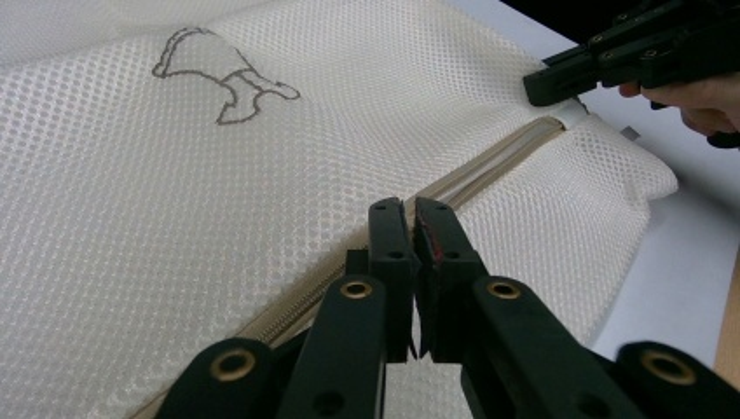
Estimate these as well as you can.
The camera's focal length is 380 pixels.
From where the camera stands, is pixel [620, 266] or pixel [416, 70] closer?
Pixel [620, 266].
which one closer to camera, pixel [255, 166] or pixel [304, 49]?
Pixel [255, 166].
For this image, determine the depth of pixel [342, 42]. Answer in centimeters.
26.7 centimeters.
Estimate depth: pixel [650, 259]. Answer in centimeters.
23.9 centimeters.
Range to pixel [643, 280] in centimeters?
22.7 centimeters.
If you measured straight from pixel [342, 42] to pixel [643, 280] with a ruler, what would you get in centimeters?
24.7 centimeters.
